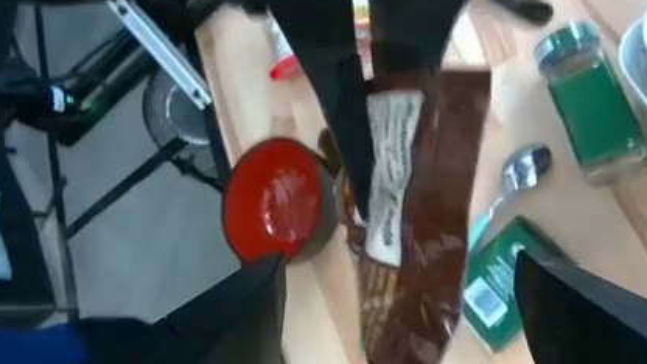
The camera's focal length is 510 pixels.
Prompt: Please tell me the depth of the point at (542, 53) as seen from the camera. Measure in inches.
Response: 13.6

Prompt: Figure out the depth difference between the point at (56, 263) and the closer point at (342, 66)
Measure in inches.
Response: 86.4

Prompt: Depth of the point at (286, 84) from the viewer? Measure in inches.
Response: 21.4

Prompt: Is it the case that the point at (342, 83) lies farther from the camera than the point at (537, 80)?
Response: no

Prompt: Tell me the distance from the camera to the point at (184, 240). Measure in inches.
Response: 73.6

